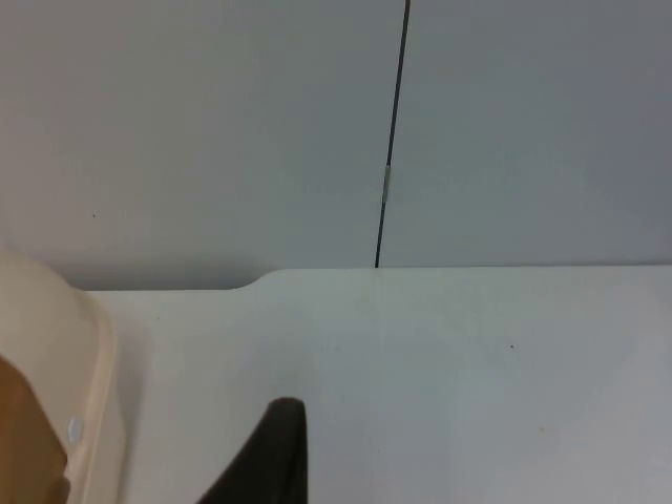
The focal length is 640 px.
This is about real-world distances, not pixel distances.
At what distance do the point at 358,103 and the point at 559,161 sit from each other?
0.210 metres

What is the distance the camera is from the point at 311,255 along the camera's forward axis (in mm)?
709

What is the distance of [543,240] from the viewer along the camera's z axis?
71.0 centimetres

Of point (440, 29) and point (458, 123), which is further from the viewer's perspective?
point (458, 123)

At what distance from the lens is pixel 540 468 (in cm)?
55.6

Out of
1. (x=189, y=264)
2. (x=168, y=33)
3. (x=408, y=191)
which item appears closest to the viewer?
(x=168, y=33)

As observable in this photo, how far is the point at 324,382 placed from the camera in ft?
2.013

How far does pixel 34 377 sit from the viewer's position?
0.384 metres

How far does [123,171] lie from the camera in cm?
61.2

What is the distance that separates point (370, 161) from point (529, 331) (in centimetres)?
24.4

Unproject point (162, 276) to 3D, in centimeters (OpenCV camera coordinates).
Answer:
(-19.4, 0.7, 72.2)

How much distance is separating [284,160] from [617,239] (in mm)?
383

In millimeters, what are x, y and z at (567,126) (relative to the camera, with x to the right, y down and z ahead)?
(215, -133, 598)

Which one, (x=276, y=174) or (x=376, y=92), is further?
(x=276, y=174)

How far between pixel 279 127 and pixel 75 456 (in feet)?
1.061

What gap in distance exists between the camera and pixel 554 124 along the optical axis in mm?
596

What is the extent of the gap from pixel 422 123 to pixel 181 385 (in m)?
0.333

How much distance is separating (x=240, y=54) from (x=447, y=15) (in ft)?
0.556

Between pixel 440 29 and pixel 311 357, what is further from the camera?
pixel 311 357

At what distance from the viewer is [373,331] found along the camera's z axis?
661mm

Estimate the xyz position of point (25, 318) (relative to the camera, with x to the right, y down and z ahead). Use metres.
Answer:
(-0.191, 0.030, 0.400)

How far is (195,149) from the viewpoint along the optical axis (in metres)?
0.597

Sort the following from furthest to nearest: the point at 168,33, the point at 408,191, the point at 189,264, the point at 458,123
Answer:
the point at 189,264
the point at 408,191
the point at 458,123
the point at 168,33
